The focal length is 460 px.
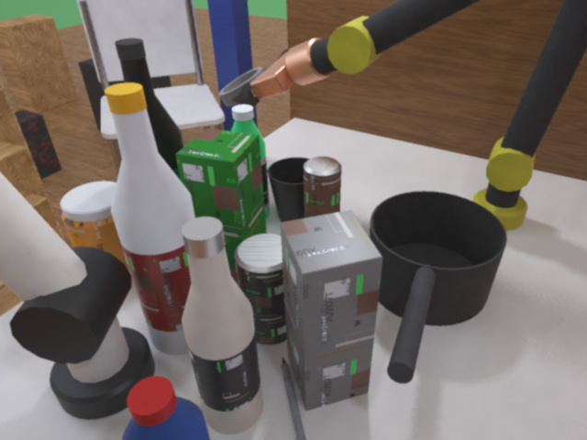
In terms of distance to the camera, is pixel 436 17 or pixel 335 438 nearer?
pixel 335 438

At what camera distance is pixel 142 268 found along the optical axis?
18.26 inches

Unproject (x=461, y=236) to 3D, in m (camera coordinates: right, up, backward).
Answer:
(0.244, -0.023, -0.646)

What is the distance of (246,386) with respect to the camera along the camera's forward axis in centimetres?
42.3

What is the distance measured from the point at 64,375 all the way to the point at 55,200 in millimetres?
1898

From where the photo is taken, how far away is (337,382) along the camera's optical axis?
0.458m

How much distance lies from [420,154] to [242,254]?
57.4 centimetres

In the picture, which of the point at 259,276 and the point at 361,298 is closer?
the point at 361,298

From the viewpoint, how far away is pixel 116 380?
0.472 m

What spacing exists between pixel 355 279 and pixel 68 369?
1.048 feet

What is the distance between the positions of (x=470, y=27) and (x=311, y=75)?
33.2 cm

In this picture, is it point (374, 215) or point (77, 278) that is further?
point (374, 215)

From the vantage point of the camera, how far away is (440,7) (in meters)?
0.571

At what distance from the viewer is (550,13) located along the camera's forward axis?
72.9 centimetres

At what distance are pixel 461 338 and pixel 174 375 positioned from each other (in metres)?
0.337

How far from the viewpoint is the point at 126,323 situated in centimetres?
58.2

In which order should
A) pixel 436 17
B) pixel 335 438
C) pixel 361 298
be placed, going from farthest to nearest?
pixel 436 17 > pixel 335 438 > pixel 361 298

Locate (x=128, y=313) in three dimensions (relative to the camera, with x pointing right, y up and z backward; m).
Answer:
(-0.209, -0.120, -0.595)

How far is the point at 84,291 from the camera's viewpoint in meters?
0.417

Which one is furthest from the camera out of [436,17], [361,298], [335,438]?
[436,17]

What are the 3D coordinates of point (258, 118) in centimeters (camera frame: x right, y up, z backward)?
(-22.1, 64.0, -289.7)

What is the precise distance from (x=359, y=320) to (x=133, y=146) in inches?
10.04

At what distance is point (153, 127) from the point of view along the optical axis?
56.0 cm
